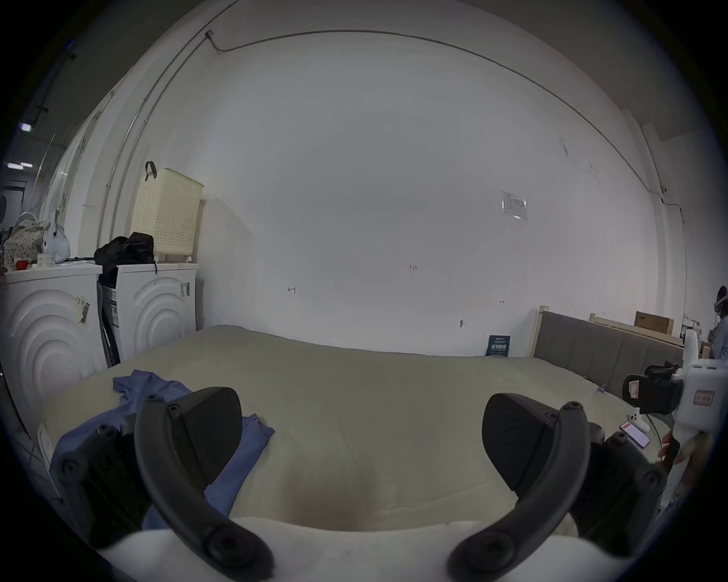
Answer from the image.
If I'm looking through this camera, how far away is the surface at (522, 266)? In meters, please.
Around 1.146 meters.
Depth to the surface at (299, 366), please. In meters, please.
Looks like 0.790 meters.
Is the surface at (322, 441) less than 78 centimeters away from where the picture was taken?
yes
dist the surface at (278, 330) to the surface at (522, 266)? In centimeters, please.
Roughly 156.2 centimeters.
